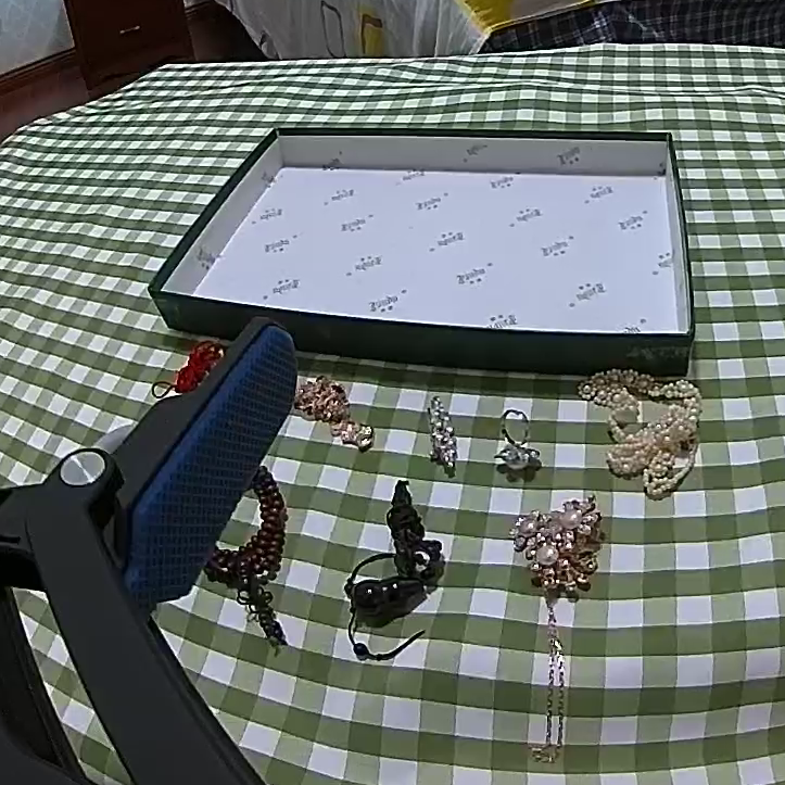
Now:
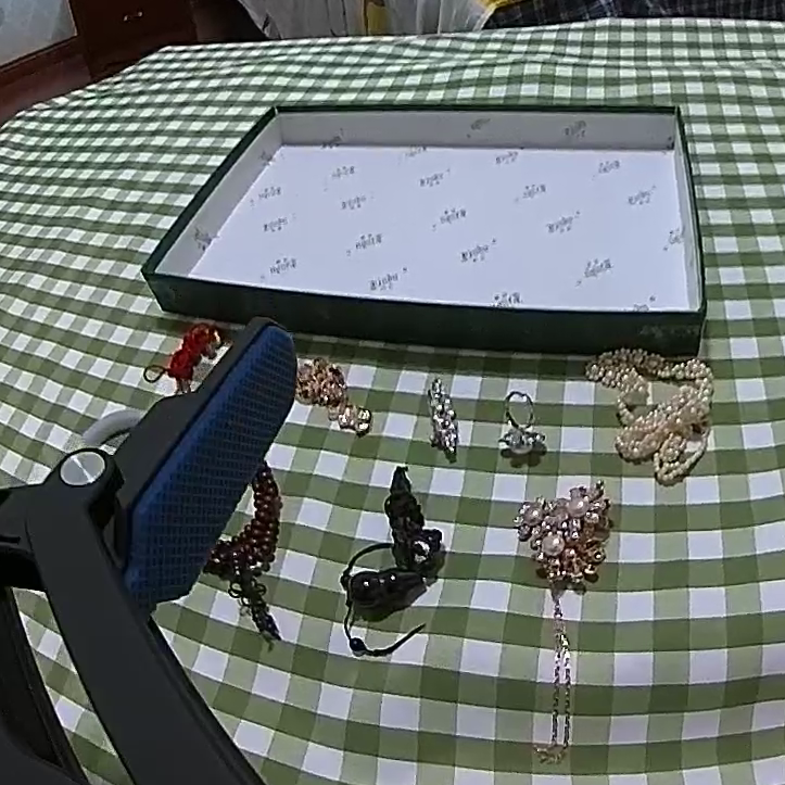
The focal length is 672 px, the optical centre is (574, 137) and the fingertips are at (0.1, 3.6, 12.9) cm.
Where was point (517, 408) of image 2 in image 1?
[513, 426]
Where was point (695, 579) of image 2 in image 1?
[682, 588]
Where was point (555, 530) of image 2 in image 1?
[550, 542]
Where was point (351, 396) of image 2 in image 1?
[353, 413]
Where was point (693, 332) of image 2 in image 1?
[681, 354]
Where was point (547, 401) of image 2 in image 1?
[542, 418]
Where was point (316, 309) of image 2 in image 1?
[318, 329]
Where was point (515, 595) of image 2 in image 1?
[511, 603]
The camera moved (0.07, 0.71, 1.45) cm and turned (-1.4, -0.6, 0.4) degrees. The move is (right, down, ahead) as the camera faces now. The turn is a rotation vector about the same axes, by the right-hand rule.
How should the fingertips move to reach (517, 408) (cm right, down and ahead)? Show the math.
In image 1: (513, 426)
Lens distortion: too large to triangulate
Estimated depth ≈ 30.9 cm
Right of the camera ≈ -2.8 cm
Down from the camera ≈ 13.3 cm
From the fingertips = (right, down, depth) − fingertips = (-2.8, 13.3, 30.9) − (0.1, 3.6, 12.9) = (-2.9, 9.7, 18.0) cm
Is that point where the fingertips would close? no
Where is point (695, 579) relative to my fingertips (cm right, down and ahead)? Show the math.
In image 1: (682, 588)
Lens distortion: too large to triangulate
Estimated depth ≈ 22.6 cm
Right of the camera ≈ 4.9 cm
Down from the camera ≈ 17.9 cm
From the fingertips = (right, down, depth) − fingertips = (4.9, 17.9, 22.6) − (0.1, 3.6, 12.9) = (4.8, 14.3, 9.7) cm
Is that point where the fingertips would close? no
